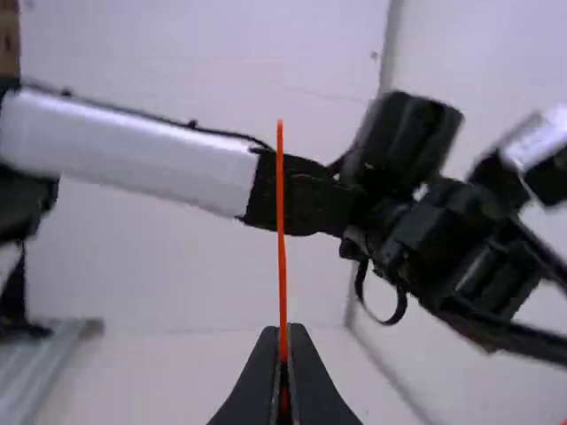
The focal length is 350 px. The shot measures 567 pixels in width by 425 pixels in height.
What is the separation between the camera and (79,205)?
74.7 centimetres

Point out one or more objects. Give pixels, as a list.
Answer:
- thin strap [281,230]

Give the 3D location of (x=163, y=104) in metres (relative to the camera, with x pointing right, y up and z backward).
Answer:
(-0.262, 0.243, -0.748)

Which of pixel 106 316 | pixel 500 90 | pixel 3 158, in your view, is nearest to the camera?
pixel 3 158

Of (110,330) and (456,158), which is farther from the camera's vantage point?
(110,330)

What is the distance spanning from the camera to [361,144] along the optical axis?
0.871ft

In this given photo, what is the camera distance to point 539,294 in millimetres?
484

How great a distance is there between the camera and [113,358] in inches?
28.92

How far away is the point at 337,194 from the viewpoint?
0.811 ft

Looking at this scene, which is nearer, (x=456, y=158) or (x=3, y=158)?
(x=3, y=158)

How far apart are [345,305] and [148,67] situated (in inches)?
29.52

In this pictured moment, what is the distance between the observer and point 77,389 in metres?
0.634

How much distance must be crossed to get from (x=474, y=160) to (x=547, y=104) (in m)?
0.137

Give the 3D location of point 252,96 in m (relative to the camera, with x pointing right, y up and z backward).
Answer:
(-0.074, 0.272, -0.788)

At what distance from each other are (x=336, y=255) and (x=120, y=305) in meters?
0.539

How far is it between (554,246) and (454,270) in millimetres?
401

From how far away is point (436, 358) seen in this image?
66.9cm

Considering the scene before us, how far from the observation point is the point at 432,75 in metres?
0.701
